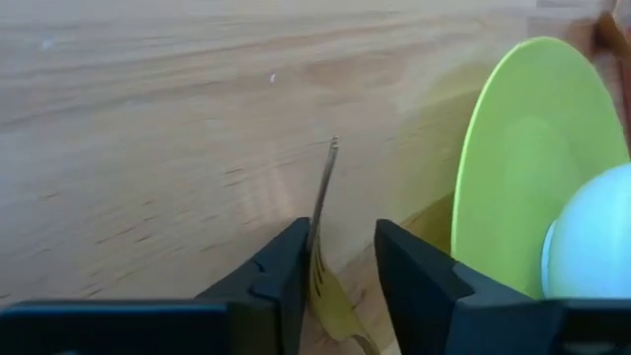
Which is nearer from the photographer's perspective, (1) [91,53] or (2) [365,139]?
(1) [91,53]

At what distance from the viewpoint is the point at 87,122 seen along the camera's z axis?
0.222ft

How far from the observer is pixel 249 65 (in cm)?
8.3

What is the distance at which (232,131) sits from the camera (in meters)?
0.082

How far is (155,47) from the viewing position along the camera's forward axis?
0.074 m

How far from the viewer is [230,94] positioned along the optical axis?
81 millimetres

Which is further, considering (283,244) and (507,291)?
(283,244)

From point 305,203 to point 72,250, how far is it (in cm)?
5.5

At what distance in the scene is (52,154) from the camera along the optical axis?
2.55 inches

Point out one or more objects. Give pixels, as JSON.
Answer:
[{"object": "thin gold fork", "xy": [324, 187]}]

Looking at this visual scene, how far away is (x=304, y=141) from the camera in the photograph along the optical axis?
0.091 m

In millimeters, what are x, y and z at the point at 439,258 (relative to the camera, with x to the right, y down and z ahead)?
(29, 18, 75)

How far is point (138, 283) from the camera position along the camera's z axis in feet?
0.237

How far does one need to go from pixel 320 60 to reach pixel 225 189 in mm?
47

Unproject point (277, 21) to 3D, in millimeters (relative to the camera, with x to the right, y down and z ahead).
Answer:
(-11, -43, 86)

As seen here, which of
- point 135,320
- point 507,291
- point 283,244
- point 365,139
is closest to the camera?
point 135,320

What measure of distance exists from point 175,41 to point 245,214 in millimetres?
46
